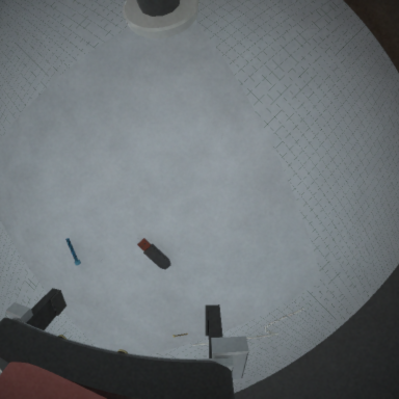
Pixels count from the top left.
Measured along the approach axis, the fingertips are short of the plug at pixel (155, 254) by 0.115 metres.
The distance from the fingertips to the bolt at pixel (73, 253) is 0.166 metres.
